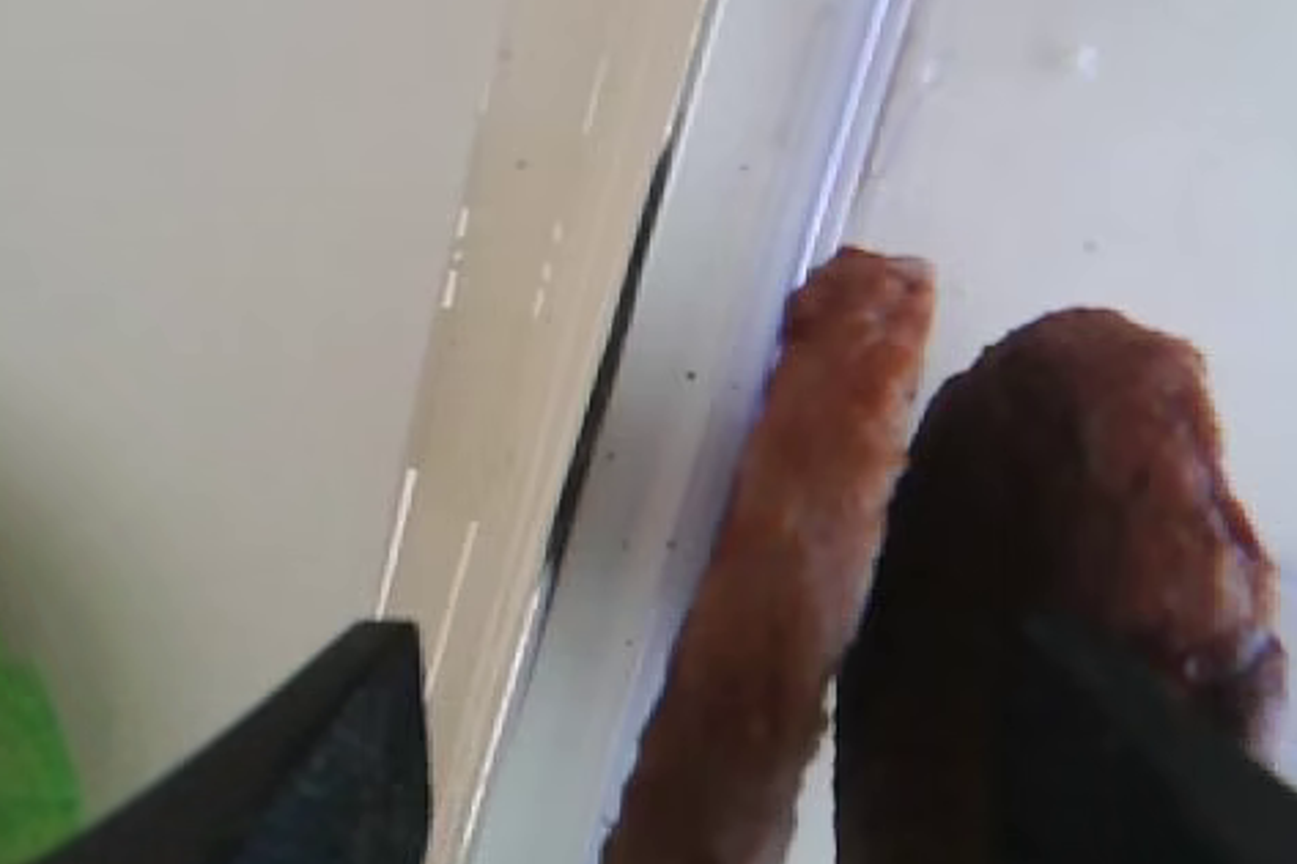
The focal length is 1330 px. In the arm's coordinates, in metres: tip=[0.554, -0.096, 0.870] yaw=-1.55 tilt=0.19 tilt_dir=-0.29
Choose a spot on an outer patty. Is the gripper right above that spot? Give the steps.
Outer patty: at (1106, 478)
Where the gripper would land: (713, 707)
Offset right in the image ~ 0.037 m
Offset up in the image ~ 0.019 m
Image right, in the arm's axes = (cos(yaw), sin(yaw)) = (cos(-1.55), sin(-1.55)) = (0.021, -1.000)
Image up, in the arm's axes = (-sin(yaw), cos(yaw)) = (1.000, 0.021)
Move = offset right * image right + offset up * image up = 0.037 * (0.021, -1.000) + 0.019 * (1.000, 0.021) = (0.020, -0.037) m
Target = tip + move = (0.554, -0.096) + (0.020, -0.037) = (0.574, -0.133) m
Distance to move = sqrt(0.020**2 + (-0.037)**2) = 0.042 m
Lined up (within 0.02 m)? 0.042 >= 0.02, so no
